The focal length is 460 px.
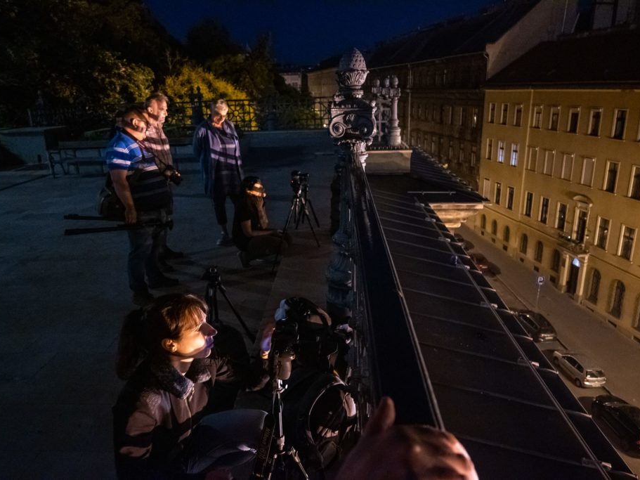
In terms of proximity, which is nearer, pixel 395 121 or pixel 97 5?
pixel 395 121

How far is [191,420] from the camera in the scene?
232cm

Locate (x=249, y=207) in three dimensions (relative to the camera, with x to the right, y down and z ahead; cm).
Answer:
(-87, -40, 572)

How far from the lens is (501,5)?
3426cm

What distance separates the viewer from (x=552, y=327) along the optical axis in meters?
20.7

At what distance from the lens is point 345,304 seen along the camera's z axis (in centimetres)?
386

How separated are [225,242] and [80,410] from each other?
3673mm

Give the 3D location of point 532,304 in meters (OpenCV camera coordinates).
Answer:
(11.17, 3.40, 24.87)

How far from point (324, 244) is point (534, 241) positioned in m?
26.3

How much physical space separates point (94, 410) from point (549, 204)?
28.8 m

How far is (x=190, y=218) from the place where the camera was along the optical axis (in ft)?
27.4

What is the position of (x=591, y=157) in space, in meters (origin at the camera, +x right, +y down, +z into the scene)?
(13.80, -4.23, 24.14)

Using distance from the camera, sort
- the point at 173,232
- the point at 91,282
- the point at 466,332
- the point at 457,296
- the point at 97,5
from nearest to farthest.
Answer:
the point at 466,332
the point at 457,296
the point at 91,282
the point at 173,232
the point at 97,5

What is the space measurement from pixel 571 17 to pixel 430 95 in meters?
12.3

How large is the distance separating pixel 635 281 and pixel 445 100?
21191 millimetres

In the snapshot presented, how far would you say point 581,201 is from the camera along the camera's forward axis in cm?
2495

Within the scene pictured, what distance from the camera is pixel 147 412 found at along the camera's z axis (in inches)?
80.6

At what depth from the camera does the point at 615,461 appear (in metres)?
2.92

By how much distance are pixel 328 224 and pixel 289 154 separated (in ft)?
27.5

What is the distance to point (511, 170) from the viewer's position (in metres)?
30.9

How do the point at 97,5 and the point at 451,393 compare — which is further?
the point at 97,5

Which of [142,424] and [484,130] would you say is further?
[484,130]

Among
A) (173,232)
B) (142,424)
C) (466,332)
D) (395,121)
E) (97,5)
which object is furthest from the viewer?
(97,5)
